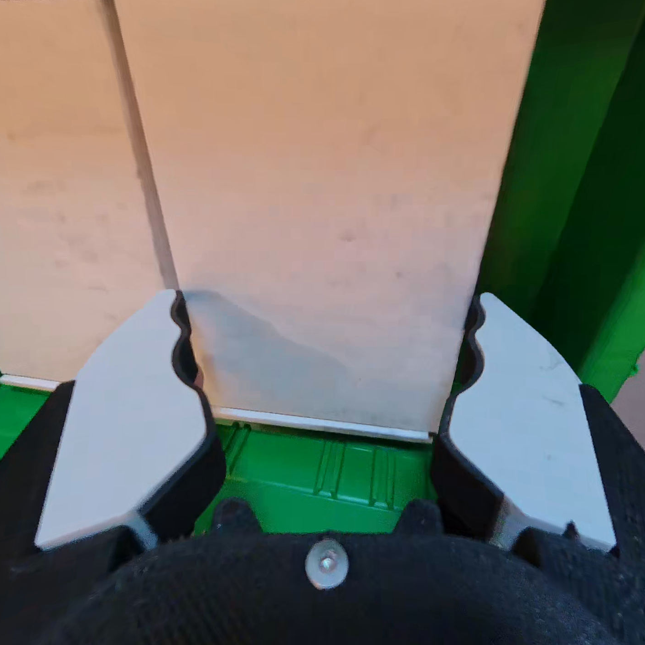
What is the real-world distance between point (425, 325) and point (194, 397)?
8.4 centimetres

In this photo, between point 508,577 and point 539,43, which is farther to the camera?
point 539,43

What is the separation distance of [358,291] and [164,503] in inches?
3.40

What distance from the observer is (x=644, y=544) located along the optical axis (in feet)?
0.184

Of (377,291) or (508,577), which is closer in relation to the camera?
(508,577)

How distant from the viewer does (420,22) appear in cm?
8.5

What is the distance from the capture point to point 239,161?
0.362 feet

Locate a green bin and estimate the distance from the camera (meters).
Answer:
(592,159), 0.134 meters

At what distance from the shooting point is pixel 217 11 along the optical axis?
0.298ft

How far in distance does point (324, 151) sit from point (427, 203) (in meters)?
0.034

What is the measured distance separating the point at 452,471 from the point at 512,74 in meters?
0.094

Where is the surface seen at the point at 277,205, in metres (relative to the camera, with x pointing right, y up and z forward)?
(-0.014, 0.038, 0.116)

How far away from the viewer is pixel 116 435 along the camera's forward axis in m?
0.073

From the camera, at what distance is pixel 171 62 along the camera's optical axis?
0.324 feet

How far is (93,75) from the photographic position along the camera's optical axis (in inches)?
4.19

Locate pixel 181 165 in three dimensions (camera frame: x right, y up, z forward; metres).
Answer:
(-0.044, 0.049, 0.114)

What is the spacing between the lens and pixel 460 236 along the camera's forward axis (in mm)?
113
